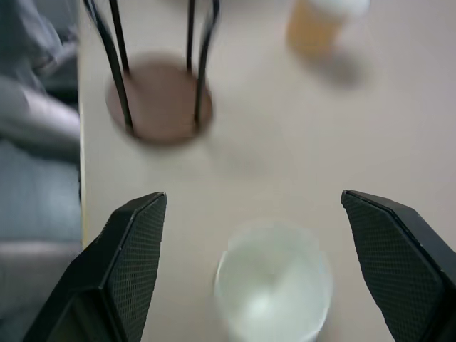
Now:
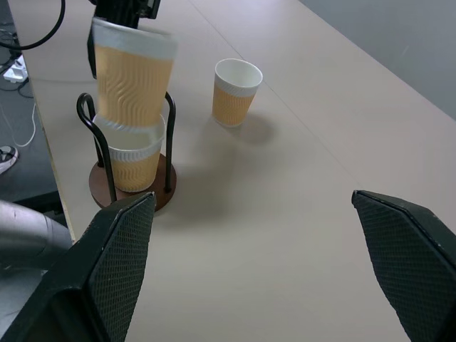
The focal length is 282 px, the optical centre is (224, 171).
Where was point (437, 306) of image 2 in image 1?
on the gripper
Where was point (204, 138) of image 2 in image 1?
[265, 63]
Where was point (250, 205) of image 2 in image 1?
[295, 163]
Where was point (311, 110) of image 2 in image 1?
[423, 57]
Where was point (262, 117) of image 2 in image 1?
[351, 52]
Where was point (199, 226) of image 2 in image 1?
[224, 171]
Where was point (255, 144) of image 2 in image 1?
[329, 86]
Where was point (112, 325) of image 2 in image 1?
on the gripper
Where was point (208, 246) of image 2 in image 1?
[227, 199]
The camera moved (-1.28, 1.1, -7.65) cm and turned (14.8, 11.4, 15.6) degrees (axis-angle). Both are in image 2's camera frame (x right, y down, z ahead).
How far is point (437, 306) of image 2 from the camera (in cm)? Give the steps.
Match in image 1: it moves with the camera, so can't triangulate
Depth ≈ 6.2 cm
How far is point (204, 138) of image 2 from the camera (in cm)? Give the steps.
Match in image 1: (265, 63)
Lens distortion: small
Corrected for the turn = (265, 63) rotated by (-14.8, -11.4, -15.6) degrees = (189, 141)
Parallax in x = 189 − 204 = -15 px
Pixels from centre = 189 − 224 = -35 px
Depth = (focal length × move right − pixels from centre × move ahead) / parallax = (282 × (-1.28) − (-35) × (-7.65)) / (-15) = (-360.96 − 267.75) / (-15) = -628.71 / (-15) = 41.9 cm
